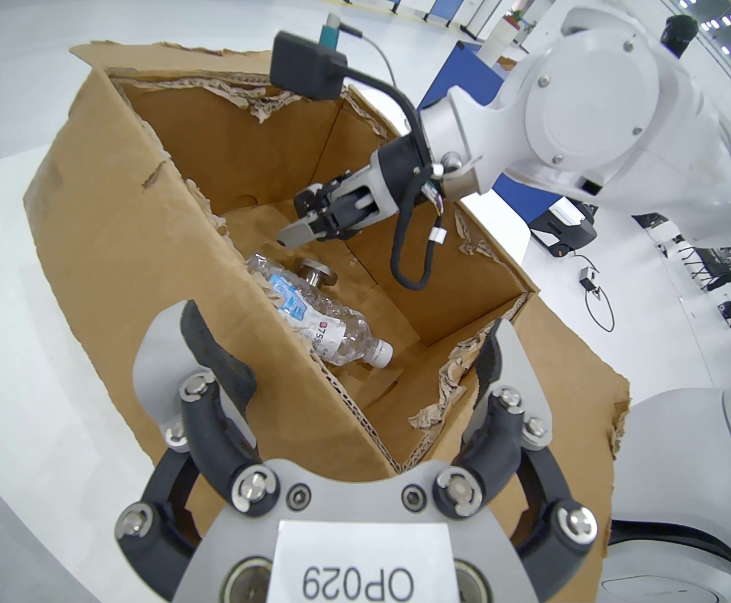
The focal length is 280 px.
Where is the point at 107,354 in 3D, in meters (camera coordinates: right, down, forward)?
(-0.148, 0.028, 0.155)

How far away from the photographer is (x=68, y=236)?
6.28 inches

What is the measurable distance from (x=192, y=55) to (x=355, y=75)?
0.143m

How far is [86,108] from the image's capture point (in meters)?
0.152

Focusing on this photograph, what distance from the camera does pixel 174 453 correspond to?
77 mm

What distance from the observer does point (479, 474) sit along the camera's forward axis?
0.063 m

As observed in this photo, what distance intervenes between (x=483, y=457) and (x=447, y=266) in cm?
26.7

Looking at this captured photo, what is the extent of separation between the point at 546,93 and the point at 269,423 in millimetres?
235

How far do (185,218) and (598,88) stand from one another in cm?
23.4

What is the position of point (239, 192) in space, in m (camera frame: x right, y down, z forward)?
(-0.139, -0.138, 0.323)

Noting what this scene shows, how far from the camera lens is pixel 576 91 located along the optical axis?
14.0 cm

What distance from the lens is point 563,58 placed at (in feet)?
0.440

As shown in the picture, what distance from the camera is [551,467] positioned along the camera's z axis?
0.246 feet

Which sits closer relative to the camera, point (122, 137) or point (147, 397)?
point (147, 397)

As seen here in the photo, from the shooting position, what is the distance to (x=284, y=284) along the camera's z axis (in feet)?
0.833

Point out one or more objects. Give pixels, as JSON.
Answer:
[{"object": "crumpled clear plastic bottle", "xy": [316, 319]}]

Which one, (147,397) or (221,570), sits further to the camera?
(147,397)

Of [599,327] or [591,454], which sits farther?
[599,327]
